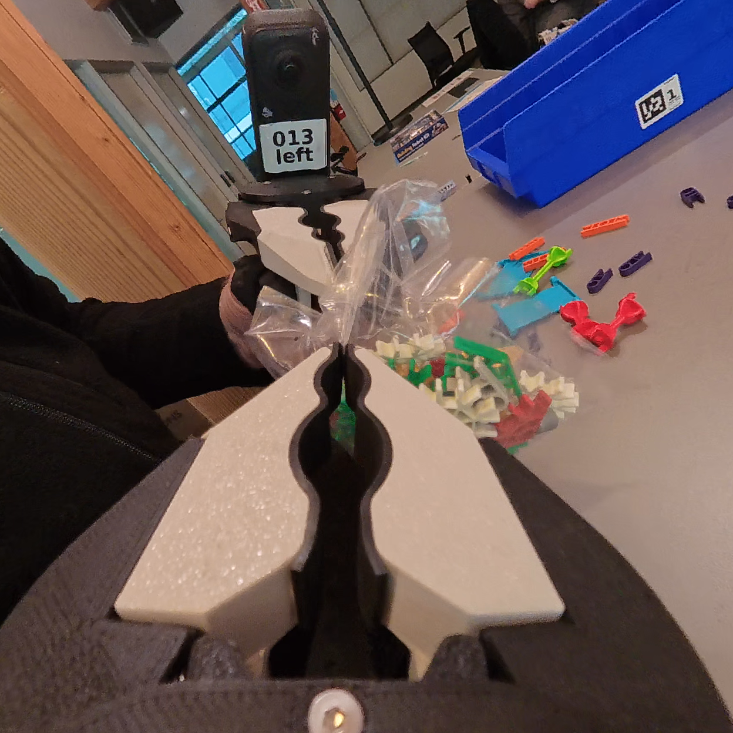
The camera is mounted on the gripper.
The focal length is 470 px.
Query: Depth reading at pixel (219,431)? A rough figure will do. Write numbers in words.
Result: Nine centimetres
Query: Give the 3D distance separating the grey table at (723,410) and pixel (178,309). A rough figure will do. Write numbers in words.
Result: Thirty-nine centimetres
Query: In this image, is pixel (178,309) over 20 centimetres away from the camera?
Result: Yes
Query: Could you estimate how far the grey table at (723,410) is from the camera? A rough figure will do. Write numbers in words.
Result: Twenty-six centimetres
Query: In this picture, how far from the camera is pixel (105,87)? A rough figure will do. Write numbers in words.
Result: Three hundred eighty-six centimetres
Query: Measured from the camera, is pixel (672,182) farther than pixel (77,37)?
Result: No
Query: Tell me how far into the scene pixel (133,693) sits, measured from the camera. A rough figure will do. Write numbers in words.
Result: Five centimetres
Query: How much distance separates the camera from pixel (259,444)? A rough figure will do. Write numbers in words.
Result: Nine centimetres
